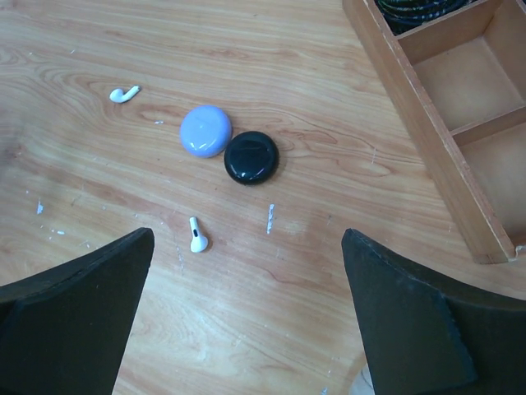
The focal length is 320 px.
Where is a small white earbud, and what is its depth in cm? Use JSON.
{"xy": [117, 96], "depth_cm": 33.9}
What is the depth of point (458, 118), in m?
0.257
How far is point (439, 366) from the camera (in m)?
0.072
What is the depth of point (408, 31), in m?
0.236
